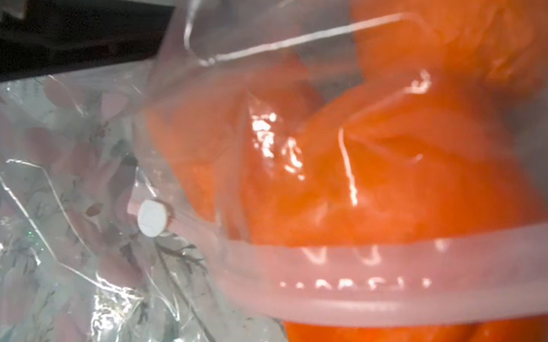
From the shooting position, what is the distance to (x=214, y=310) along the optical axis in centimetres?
16.8

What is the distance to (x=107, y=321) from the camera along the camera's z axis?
19.4 centimetres

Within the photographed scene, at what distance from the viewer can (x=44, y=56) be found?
0.117 metres

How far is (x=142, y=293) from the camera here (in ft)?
0.629

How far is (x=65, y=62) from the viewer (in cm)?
12.2

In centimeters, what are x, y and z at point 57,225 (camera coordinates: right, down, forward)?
(-11.3, 2.8, 24.5)

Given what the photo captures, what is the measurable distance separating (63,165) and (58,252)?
57mm

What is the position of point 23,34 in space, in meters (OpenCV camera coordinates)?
(-0.057, -0.029, 0.111)

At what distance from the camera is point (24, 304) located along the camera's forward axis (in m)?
0.229

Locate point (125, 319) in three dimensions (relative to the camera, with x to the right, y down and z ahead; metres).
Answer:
(-0.062, 0.060, 0.189)

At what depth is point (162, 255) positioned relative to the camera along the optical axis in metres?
0.196

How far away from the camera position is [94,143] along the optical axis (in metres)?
0.266

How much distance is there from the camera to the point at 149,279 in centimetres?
19.3
